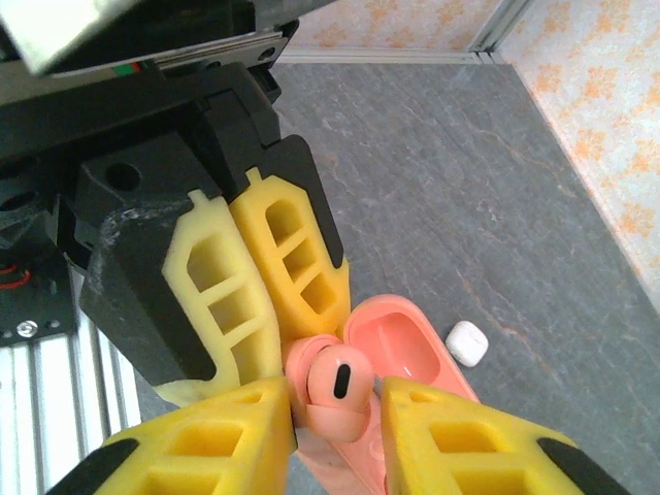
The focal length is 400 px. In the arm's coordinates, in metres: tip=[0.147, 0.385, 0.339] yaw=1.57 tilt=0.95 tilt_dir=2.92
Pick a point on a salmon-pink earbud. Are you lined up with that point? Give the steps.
Salmon-pink earbud: pixel (340, 378)
Spot straight below the gripper: (335, 395)
Error right in the picture ≈ 0.000 m
Error up in the picture ≈ 0.004 m
Picture right, in the arm's axes = (cos(yaw), sin(yaw)) = (cos(1.57), sin(1.57)) = (0.001, 1.000)
Picture up, in the arm's axes = (-sin(yaw), cos(yaw)) = (-1.000, 0.001)
Move = error right × picture right + error up × picture up = 0.000 × (0.001, 1.000) + 0.004 × (-1.000, 0.001) = (-0.004, 0.000) m
New position = tip + move = (0.147, 0.385) + (-0.004, 0.000) = (0.143, 0.385) m
Distance to move = √((-0.004)² + 0.000²) = 0.004 m
Lined up (within 0.02 m)? 0.004 < 0.02, so yes
